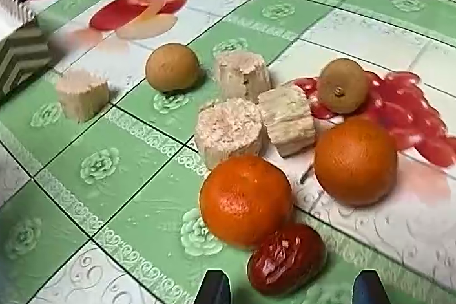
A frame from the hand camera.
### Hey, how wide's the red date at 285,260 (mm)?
28 mm

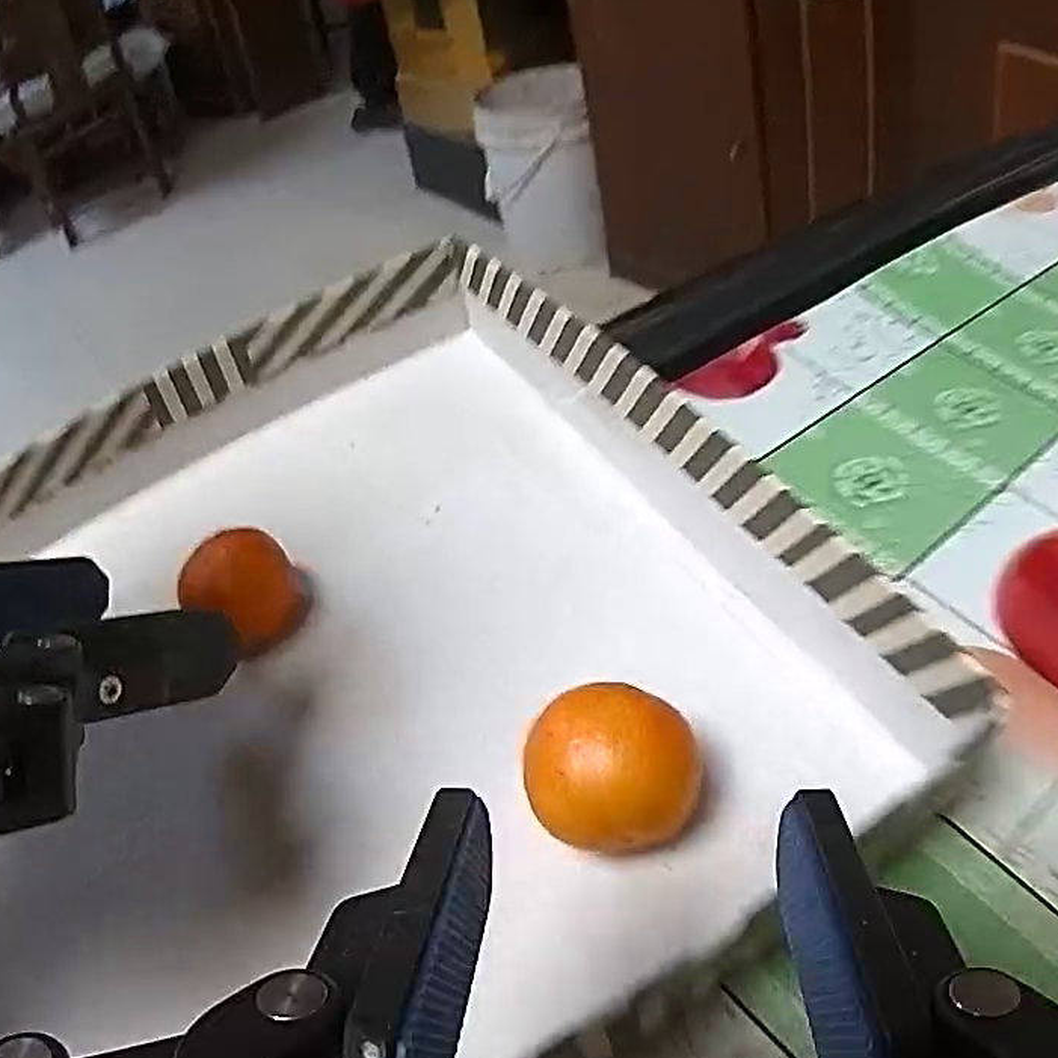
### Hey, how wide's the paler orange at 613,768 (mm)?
35 mm

